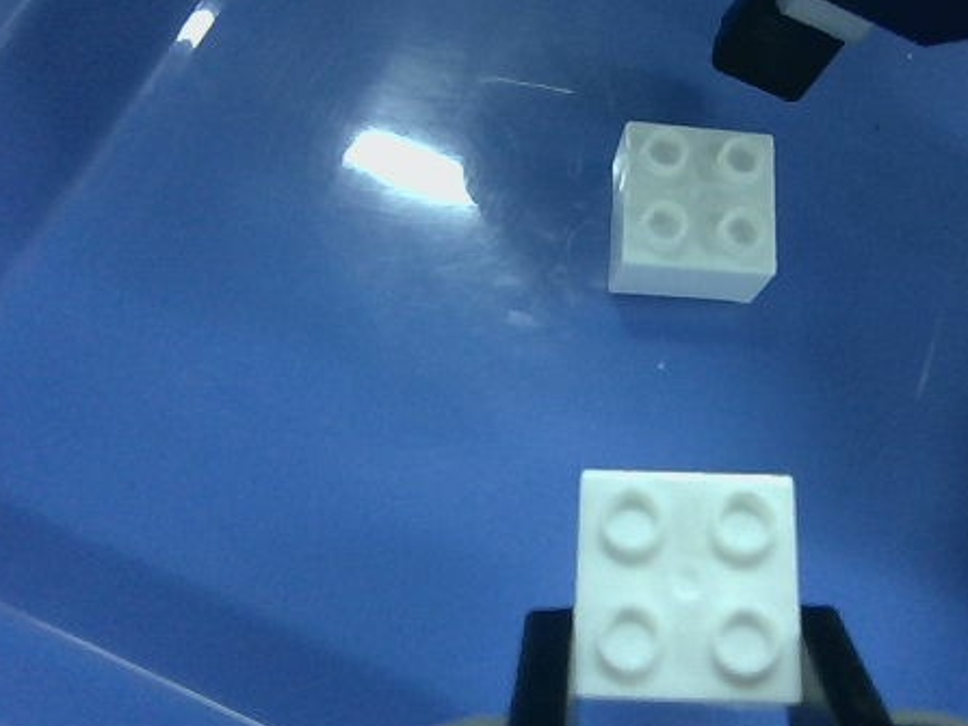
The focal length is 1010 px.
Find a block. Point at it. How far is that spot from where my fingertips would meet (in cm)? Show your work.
Where the fingertips would meet: pixel (680, 670), depth ≈ 16.0 cm
Block: pixel (685, 601), depth ≈ 14.1 cm
Forward = object depth − fingertip depth = 14.1 − 16.0 = -1.9 cm
Right of the fingertips ≈ -0.1 cm
Down from the fingertips ≈ -1.7 cm
Straight-line distance = √(forward² + right² + down²) = √((-1.9)² + (-0.1)² + (-1.7)²) = 2.6 cm
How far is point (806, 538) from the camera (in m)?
0.207
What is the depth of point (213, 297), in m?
0.208
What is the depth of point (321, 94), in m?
0.225
